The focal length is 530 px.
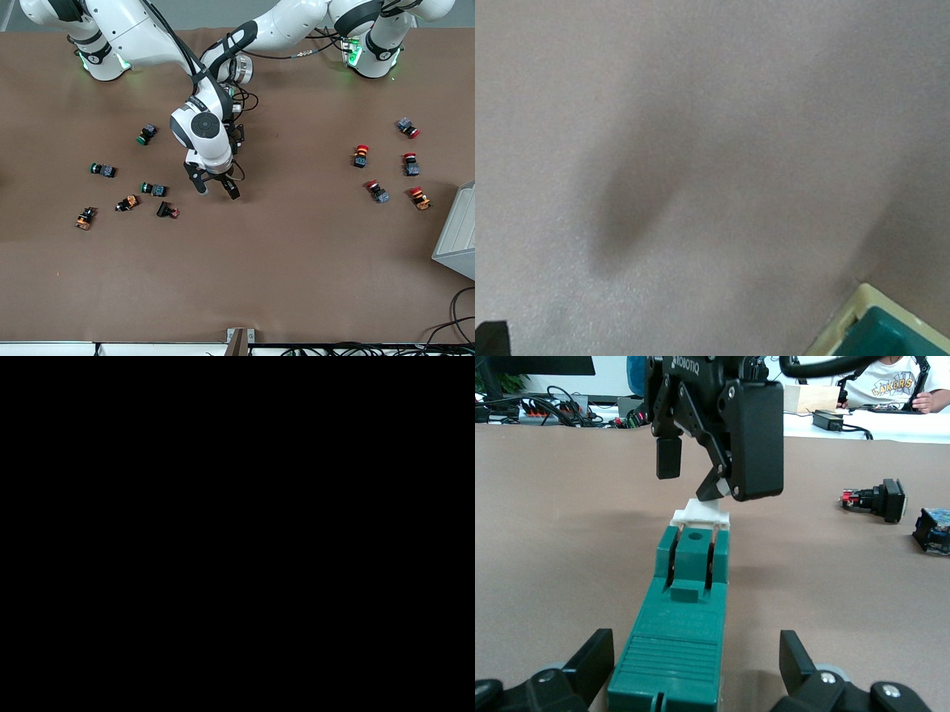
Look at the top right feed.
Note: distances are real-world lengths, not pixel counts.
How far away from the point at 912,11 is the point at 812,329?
0.343 feet

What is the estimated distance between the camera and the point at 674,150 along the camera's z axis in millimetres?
169

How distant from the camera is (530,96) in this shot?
17.0 centimetres

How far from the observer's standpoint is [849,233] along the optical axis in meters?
0.169

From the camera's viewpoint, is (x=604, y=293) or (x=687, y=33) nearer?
(x=687, y=33)

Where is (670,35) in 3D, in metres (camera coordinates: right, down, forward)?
(-0.013, -0.045, 0.161)

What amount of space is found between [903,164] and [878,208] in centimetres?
1.5

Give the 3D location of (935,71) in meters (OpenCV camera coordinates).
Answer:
(0.066, -0.032, 0.155)

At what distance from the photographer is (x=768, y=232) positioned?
172 mm

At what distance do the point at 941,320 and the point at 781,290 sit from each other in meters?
0.051

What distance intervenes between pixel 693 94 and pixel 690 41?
0.017m

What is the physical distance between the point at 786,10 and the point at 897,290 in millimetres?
95

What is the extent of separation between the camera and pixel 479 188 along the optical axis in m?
0.179

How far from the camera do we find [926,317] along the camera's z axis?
0.563ft

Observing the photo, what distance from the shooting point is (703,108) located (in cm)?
16.5

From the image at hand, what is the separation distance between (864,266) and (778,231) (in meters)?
0.029

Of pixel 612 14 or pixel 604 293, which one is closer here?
pixel 612 14

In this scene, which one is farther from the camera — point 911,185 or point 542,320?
point 542,320

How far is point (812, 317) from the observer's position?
6.94 inches

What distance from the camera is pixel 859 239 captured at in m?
0.169

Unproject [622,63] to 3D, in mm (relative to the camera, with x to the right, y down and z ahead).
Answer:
(-28, -36, 165)
